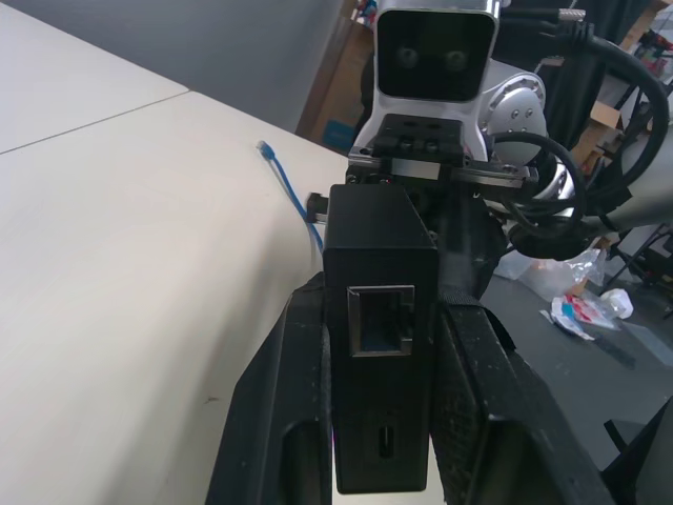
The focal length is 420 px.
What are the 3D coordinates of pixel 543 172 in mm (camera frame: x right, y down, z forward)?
(146, -60, 292)

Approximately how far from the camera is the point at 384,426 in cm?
8.1

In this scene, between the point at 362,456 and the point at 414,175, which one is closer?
the point at 362,456

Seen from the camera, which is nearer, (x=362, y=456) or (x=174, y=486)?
(x=362, y=456)

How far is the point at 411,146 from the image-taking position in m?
0.159

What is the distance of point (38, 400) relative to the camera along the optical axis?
0.576 ft

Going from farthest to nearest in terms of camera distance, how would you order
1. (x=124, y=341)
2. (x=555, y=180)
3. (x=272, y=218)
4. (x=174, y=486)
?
(x=272, y=218) → (x=555, y=180) → (x=124, y=341) → (x=174, y=486)

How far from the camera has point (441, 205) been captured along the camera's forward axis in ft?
0.540

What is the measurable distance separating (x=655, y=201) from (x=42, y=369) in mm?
361

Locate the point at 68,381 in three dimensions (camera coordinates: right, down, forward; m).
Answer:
(-0.120, 0.056, 0.187)

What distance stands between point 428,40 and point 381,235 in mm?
96

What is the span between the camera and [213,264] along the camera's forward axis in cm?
29.6

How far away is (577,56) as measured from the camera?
144mm

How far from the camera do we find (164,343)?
0.226 meters

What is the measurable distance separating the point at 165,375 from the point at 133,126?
0.310 meters

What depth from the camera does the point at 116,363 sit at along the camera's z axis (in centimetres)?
20.4

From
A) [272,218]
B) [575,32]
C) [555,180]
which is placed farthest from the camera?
[272,218]

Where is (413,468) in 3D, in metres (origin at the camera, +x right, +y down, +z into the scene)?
(0.016, 0.042, 0.083)

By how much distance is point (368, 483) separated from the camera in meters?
0.086

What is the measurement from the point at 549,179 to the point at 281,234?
214mm

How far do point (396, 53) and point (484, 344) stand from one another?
0.383ft

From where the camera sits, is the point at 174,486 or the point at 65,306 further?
the point at 65,306

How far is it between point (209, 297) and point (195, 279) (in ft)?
0.058
